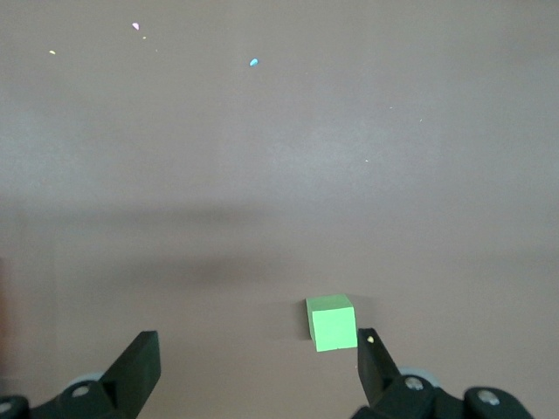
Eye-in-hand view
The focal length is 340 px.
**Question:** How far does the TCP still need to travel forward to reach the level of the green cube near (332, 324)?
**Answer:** 0.295 metres

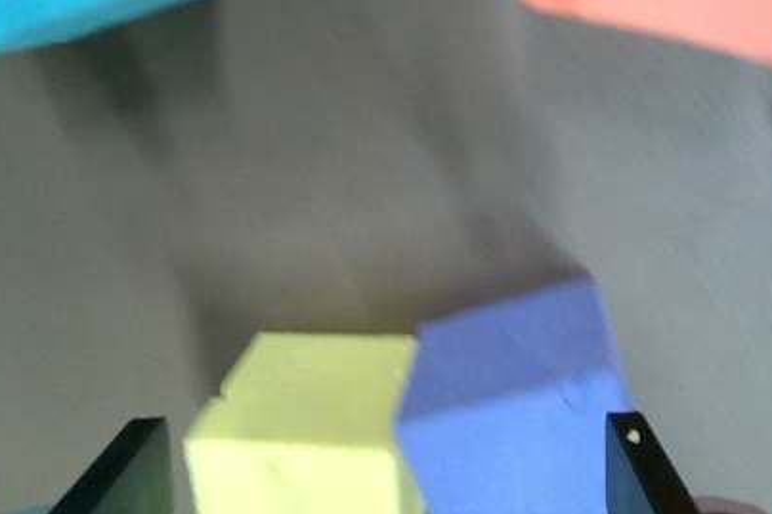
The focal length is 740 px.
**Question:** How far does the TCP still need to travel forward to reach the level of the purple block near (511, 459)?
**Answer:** 0.029 metres

